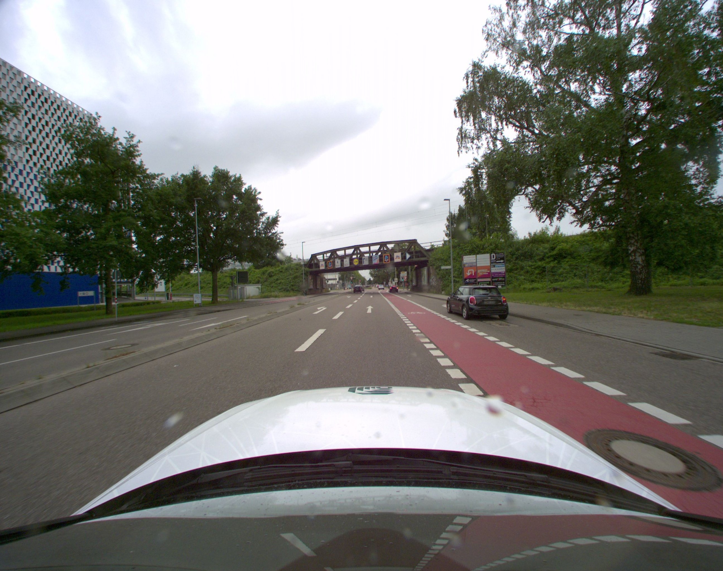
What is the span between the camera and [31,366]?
5.97 m

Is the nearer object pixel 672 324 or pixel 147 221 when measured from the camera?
pixel 672 324

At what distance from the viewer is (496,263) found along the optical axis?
25514 mm

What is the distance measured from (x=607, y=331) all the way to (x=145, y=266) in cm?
3430

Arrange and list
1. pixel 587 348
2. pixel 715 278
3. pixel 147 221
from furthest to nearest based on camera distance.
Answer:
pixel 147 221 > pixel 715 278 > pixel 587 348

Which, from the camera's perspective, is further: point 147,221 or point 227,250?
point 227,250

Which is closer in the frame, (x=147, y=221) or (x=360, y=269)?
(x=147, y=221)

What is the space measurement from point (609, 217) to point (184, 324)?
22591 mm

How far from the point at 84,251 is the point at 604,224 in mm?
34895

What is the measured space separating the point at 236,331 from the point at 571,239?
34.0 meters

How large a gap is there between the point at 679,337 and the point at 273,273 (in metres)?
59.3

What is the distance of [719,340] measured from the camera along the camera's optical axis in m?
5.95

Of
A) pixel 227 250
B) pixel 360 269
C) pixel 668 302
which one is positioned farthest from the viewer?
pixel 360 269

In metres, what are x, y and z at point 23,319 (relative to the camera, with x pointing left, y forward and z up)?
(24.99, 19.71, -2.57)

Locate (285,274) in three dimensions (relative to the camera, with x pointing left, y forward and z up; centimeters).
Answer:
(1698, 5664, 200)

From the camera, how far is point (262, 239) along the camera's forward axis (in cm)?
2929

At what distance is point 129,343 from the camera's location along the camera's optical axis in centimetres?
831

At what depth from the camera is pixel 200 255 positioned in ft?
97.0

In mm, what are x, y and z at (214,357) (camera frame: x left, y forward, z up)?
(3349, 5977, -1592)

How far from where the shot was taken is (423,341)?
7.04 meters

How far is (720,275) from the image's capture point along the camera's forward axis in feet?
63.1

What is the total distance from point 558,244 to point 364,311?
2523cm

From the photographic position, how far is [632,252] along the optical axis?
14141mm
